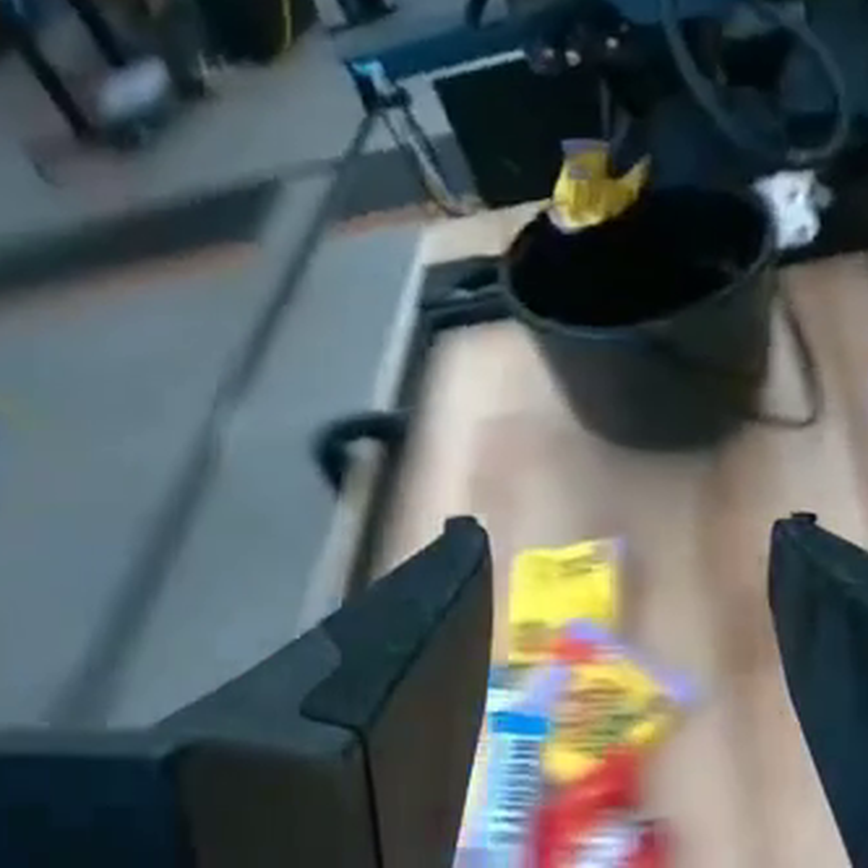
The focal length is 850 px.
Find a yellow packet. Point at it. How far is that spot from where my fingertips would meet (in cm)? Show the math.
Where the fingertips would meet: at (635, 554), depth: about 11.0 cm
Yellow packet: at (564, 579), depth: about 51.8 cm
Forward = object depth - fingertip depth = 51.8 - 11.0 = 40.8 cm
Right of the fingertips: about -0.6 cm
Down from the fingertips: about 8.7 cm
Distance = sqrt(forward^2 + right^2 + down^2) = sqrt(40.8^2 + (-0.6)^2 + 8.7^2) = 41.7 cm
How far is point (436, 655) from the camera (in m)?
0.075
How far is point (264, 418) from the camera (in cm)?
215.7
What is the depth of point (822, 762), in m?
0.091
